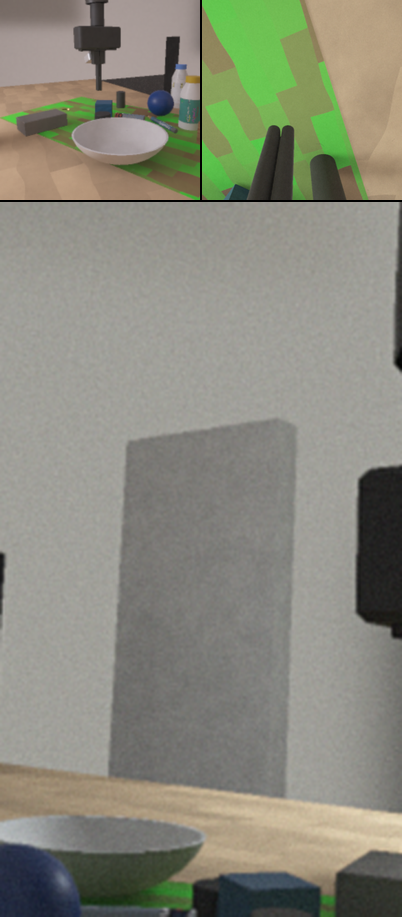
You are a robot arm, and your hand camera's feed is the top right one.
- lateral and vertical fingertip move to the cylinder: Right by 3.4 centimeters / down by 5.6 centimeters.
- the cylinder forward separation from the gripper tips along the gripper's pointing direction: 0.8 centimeters.
